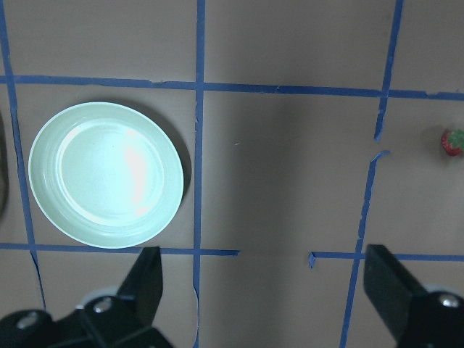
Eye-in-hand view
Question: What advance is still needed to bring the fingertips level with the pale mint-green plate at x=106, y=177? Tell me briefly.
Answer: 29.3 cm from the fingertips.

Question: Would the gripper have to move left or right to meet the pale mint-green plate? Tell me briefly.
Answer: Easy: left.

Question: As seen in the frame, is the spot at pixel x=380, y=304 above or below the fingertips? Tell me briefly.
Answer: In the frame, the spot at pixel x=380, y=304 is below the fingertips.

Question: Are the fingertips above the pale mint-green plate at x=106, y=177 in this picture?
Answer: No.

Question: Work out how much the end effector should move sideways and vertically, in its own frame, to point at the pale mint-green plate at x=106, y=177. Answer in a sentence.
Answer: Move the gripper 19.4 cm to the left and 3.0 cm down.

